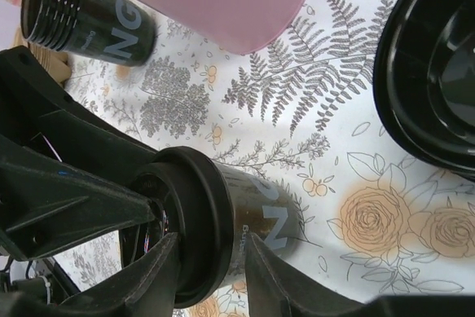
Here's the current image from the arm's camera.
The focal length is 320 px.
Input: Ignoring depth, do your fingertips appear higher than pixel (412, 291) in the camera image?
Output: yes
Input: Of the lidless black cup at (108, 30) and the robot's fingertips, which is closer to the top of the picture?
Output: the lidless black cup at (108, 30)
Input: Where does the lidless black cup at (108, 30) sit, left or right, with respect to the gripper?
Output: left
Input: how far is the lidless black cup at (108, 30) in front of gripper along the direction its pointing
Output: approx. 10.2 inches
